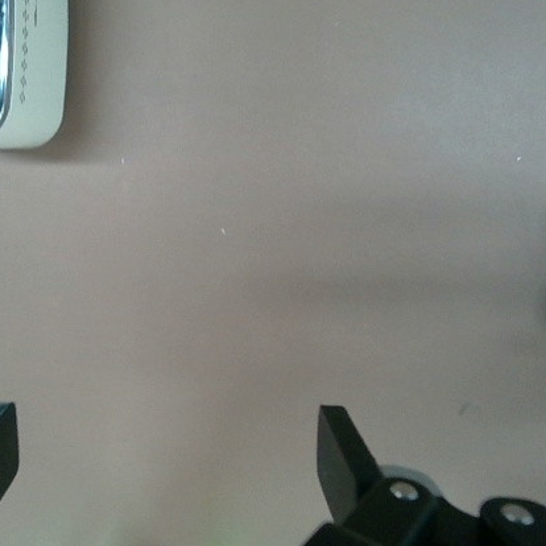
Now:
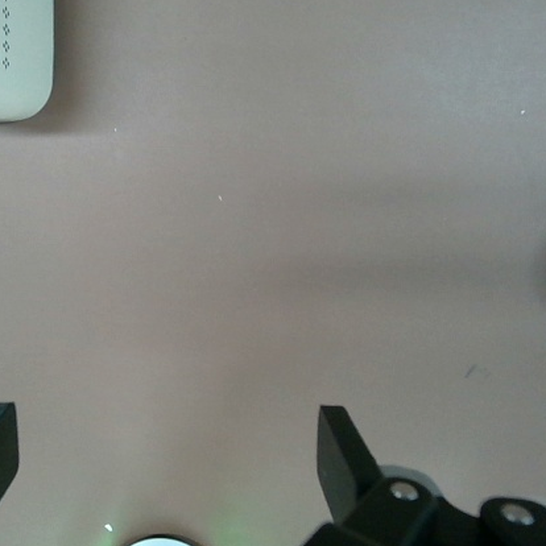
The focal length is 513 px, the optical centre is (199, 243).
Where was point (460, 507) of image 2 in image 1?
on the gripper
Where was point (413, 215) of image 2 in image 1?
[411, 254]
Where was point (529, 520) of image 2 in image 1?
on the gripper
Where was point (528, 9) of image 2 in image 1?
[525, 62]
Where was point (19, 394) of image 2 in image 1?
hidden
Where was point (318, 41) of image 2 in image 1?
[324, 83]
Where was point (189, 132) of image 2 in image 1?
[195, 166]
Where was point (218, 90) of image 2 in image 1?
[225, 126]
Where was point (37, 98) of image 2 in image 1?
[48, 128]
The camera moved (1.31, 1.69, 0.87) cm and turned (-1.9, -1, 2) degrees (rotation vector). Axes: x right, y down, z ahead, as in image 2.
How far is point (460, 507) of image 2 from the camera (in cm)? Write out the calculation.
Match in image 1: it moves with the camera, so can't triangulate
Depth by eye ≈ 66.4 cm
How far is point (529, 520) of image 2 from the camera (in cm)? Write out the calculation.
Match in image 1: it moves with the camera, so can't triangulate
Depth by eye ≈ 9.3 cm
